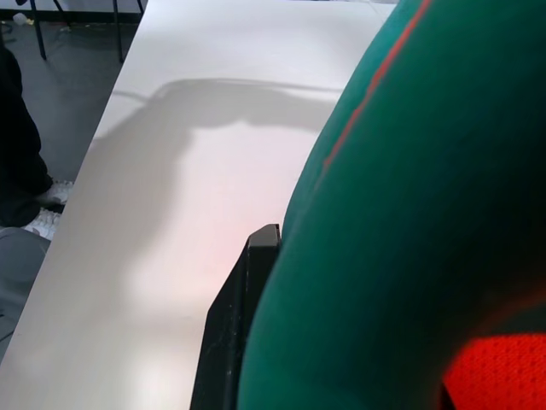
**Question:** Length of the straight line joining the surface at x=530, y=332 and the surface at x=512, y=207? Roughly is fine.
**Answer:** About 34 millimetres.

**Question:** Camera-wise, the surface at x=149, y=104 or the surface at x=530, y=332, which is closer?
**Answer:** The surface at x=530, y=332.

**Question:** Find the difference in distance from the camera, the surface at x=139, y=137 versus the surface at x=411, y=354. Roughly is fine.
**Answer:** About 234 millimetres.

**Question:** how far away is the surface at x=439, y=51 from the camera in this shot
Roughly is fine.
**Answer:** About 44 millimetres.

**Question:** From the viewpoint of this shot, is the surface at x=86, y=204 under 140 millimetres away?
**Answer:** No.

